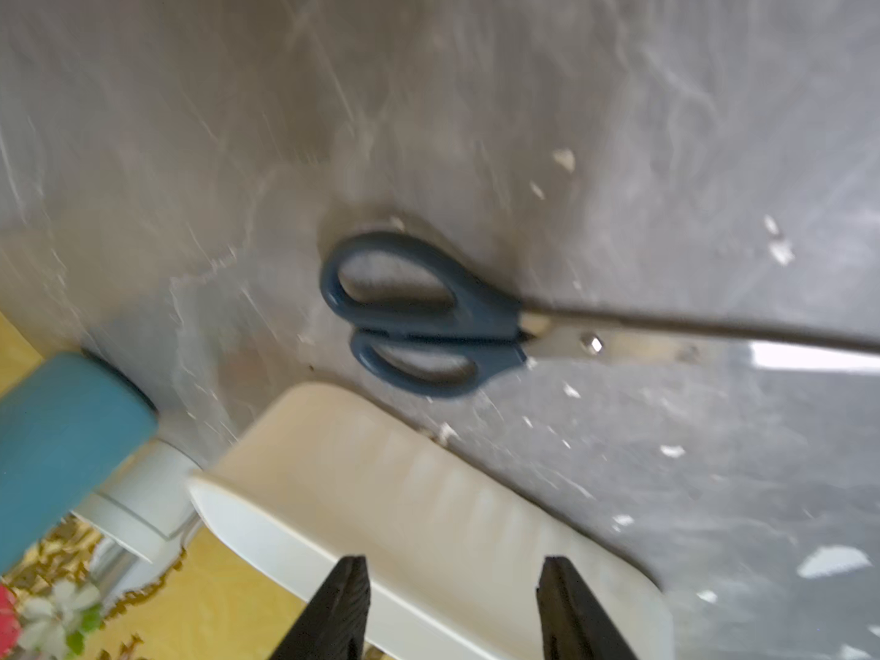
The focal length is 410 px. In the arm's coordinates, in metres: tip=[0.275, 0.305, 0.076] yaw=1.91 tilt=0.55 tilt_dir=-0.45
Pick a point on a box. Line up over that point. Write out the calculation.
Box: pixel (419, 484)
Spot straight below the gripper: (535, 350)
Offset right in the picture ~ -0.033 m
Offset up in the picture ~ -0.070 m
Picture right, in the arm's axes = (cos(yaw), sin(yaw)) = (cos(1.91), sin(1.91)) = (-0.333, 0.943)
Picture up, in the arm's axes = (-sin(yaw), cos(yaw)) = (-0.943, -0.333)
Move = offset right * picture right + offset up * picture up = -0.033 * (-0.333, 0.943) + (-0.070) * (-0.943, -0.333) = (0.077, -0.008) m
Target = tip + move = (0.275, 0.305) + (0.077, -0.008) = (0.352, 0.297) m
Length of the move = sqrt(0.077**2 + (-0.008)**2) = 0.077 m
Lined up already (within 0.02 m)? 0.077 >= 0.02, so no
